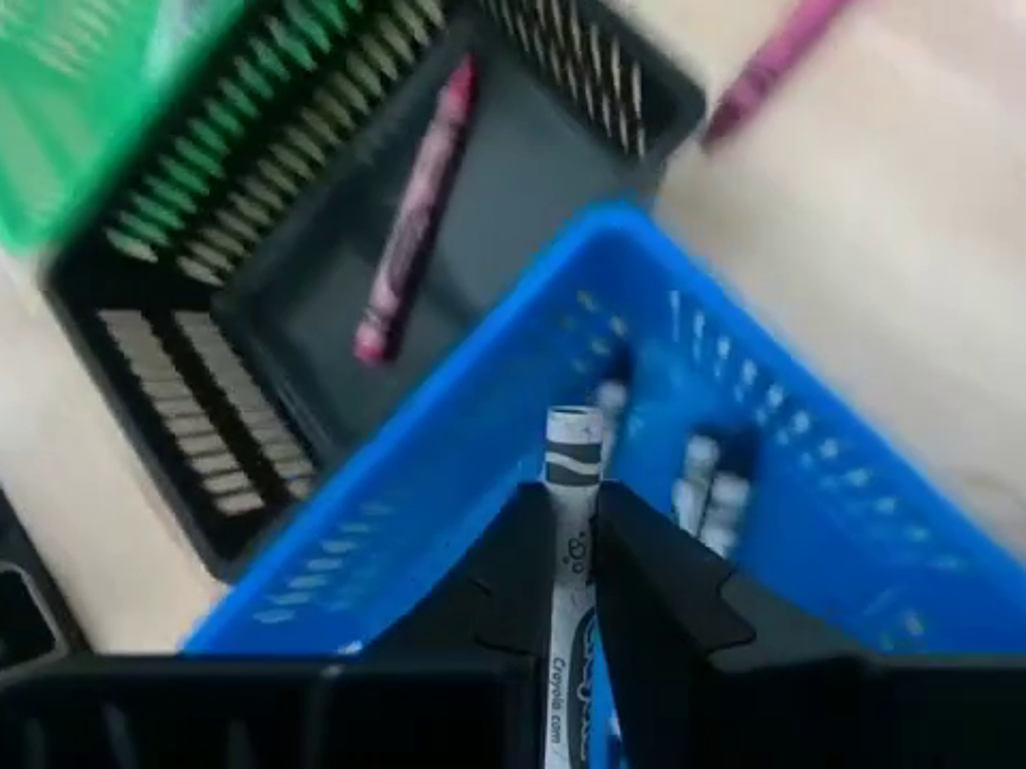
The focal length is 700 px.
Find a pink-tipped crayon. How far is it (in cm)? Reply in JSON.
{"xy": [415, 221], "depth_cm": 20.5}
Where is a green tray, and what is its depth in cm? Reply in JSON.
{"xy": [43, 75], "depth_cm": 25.5}
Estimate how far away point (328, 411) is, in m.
0.218
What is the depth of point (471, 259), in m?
0.204
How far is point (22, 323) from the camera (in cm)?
27.7
